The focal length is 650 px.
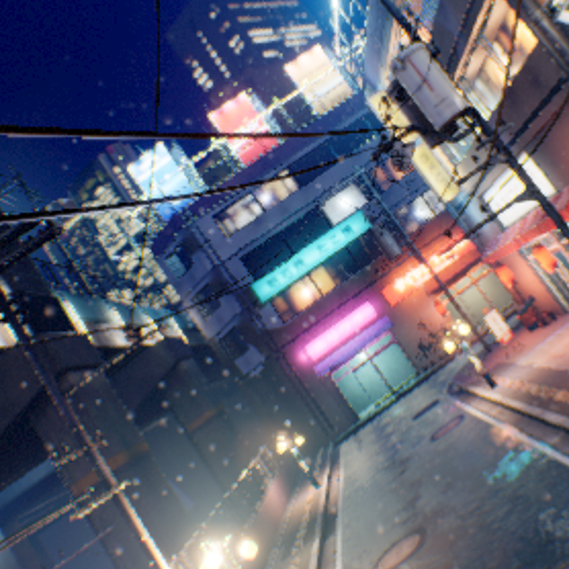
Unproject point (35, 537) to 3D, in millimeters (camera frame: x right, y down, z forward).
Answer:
(-25153, 25552, 75132)

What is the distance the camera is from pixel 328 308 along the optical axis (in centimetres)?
3798

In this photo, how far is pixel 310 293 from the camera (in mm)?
38781

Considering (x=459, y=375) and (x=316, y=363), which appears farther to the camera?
(x=316, y=363)

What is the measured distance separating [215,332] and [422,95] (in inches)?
1174

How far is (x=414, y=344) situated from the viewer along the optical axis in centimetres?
3761

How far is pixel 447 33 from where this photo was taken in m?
17.2

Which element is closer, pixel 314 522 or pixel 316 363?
pixel 314 522

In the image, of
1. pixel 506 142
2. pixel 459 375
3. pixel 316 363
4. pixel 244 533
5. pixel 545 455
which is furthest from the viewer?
pixel 316 363

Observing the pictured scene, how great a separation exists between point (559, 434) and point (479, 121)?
261 inches

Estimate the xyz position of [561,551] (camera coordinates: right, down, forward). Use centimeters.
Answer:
(392, 366, 926)

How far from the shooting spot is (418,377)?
36.4 meters

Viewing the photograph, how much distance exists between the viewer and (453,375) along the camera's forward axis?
93.9 ft

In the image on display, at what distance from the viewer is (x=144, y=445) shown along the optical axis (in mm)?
22428

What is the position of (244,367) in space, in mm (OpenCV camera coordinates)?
(-2054, 4583, 39793)

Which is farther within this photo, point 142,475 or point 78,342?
point 78,342

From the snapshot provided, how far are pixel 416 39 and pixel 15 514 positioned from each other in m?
31.4

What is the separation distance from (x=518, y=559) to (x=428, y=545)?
3.36 meters

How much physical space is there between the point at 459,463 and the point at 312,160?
2596 cm

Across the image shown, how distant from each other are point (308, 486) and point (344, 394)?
1283 centimetres

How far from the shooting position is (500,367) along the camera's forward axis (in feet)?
75.4

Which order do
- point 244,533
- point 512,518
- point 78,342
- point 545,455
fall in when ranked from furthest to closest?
point 78,342 → point 244,533 → point 545,455 → point 512,518

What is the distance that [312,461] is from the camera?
3474 centimetres
